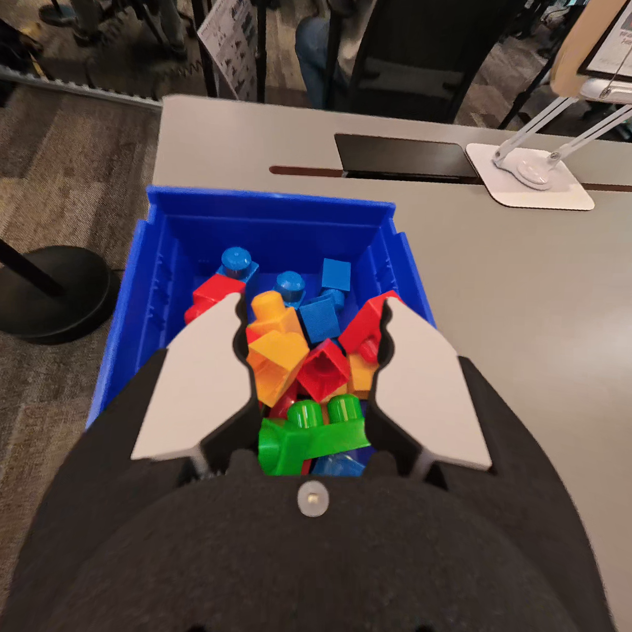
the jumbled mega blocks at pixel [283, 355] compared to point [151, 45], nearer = the jumbled mega blocks at pixel [283, 355]
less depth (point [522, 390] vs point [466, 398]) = point [466, 398]
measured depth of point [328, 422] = 22 centimetres
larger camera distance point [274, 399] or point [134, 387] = point [274, 399]
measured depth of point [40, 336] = 87 centimetres
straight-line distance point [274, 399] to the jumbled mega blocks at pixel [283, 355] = 3 centimetres
